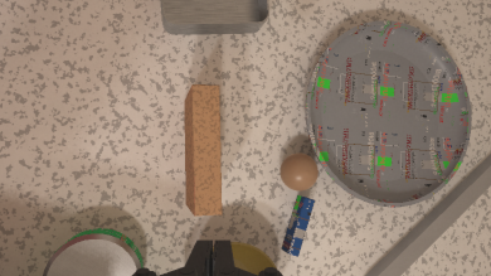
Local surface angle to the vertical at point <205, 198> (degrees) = 90
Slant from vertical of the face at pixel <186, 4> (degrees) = 90
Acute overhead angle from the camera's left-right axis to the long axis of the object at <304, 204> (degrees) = 71
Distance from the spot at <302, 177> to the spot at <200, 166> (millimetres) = 117
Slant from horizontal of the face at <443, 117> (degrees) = 20
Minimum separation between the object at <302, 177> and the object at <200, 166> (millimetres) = 75
